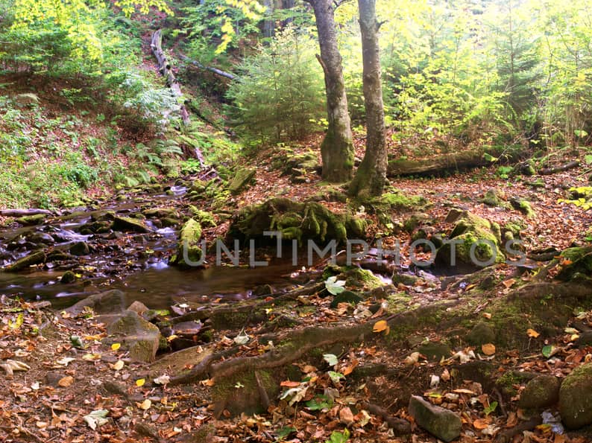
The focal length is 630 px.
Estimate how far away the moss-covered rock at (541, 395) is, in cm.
426.2
